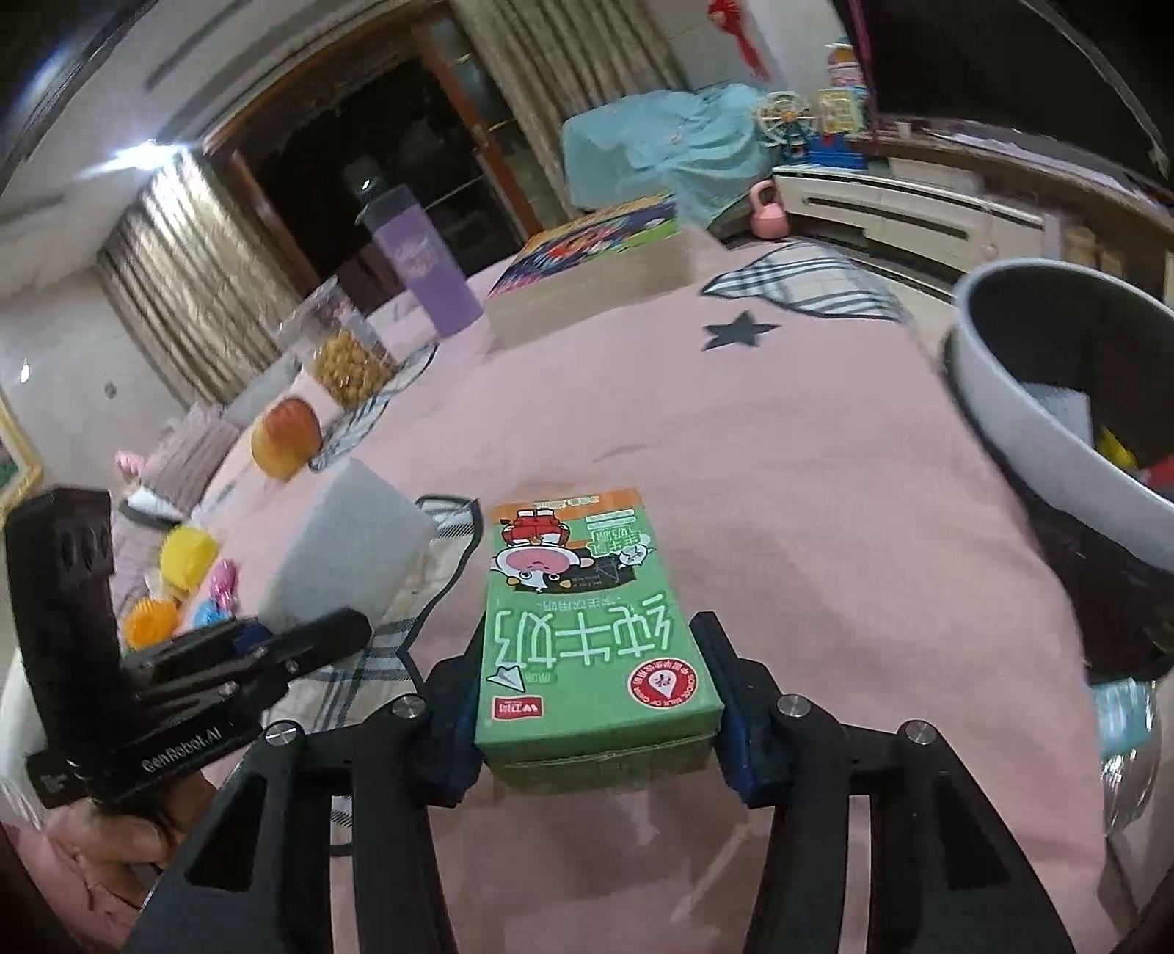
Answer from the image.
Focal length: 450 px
More than 0.8 inches wide: is that true of the green milk carton? Return a boolean. If it isn't there, say 'N/A'. true
